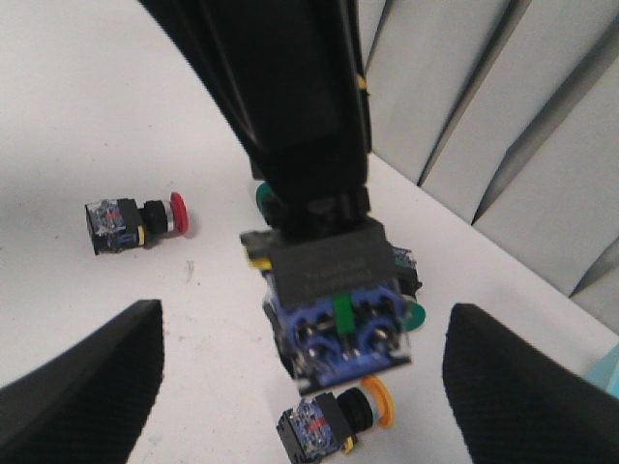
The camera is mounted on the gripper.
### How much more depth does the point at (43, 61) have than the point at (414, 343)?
9.3 cm

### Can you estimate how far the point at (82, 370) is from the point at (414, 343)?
38.7 cm

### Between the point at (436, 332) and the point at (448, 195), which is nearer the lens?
the point at (436, 332)

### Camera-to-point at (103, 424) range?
8.4 cm

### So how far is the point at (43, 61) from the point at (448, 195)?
48.1 cm

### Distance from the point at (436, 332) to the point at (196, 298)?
22.3 cm

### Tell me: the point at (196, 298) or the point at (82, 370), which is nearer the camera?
the point at (82, 370)

